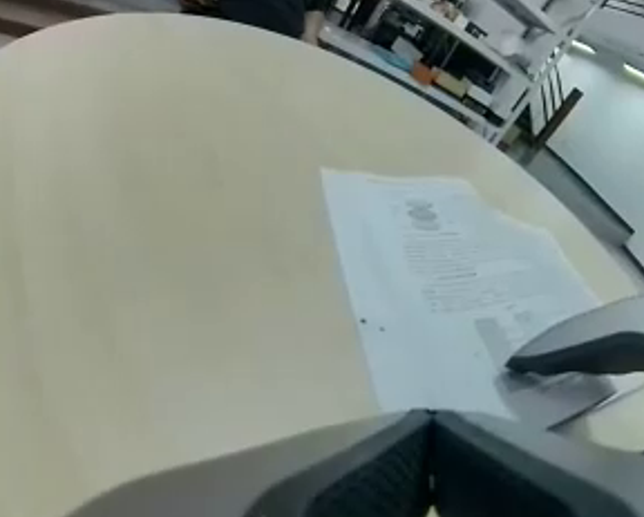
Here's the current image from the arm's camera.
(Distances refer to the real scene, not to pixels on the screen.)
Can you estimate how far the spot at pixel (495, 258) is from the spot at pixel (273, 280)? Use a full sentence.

Measured in 3D, the distance from the spot at pixel (273, 280) to the spot at pixel (495, 258) is 0.225 m.

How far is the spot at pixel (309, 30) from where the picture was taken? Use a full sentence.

The camera depth at the spot at pixel (309, 30) is 1.365 m.

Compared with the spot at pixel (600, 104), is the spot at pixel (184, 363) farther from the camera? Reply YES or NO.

NO.

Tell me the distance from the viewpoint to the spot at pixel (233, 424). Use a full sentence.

From the lens, the spot at pixel (233, 424) is about 0.144 m away.

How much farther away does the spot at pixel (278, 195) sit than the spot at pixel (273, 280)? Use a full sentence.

Depth-wise, the spot at pixel (278, 195) exceeds the spot at pixel (273, 280) by 0.059 m.

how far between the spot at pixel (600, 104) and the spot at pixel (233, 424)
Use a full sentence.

The distance separating the spot at pixel (600, 104) and the spot at pixel (233, 424) is roughly 6.957 m.

